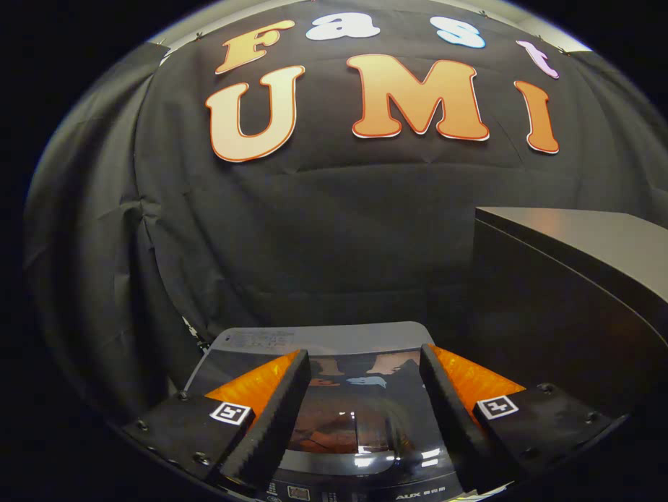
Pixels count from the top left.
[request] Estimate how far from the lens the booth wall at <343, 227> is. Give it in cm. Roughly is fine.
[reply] 57
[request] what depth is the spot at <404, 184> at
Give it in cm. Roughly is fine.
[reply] 52
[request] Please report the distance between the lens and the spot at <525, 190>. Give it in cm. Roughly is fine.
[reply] 47
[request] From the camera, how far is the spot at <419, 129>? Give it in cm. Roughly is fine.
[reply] 47
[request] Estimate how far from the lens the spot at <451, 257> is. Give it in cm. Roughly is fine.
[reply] 55
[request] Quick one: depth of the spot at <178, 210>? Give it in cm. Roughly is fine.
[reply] 62
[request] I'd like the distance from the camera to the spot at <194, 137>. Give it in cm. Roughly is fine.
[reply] 55
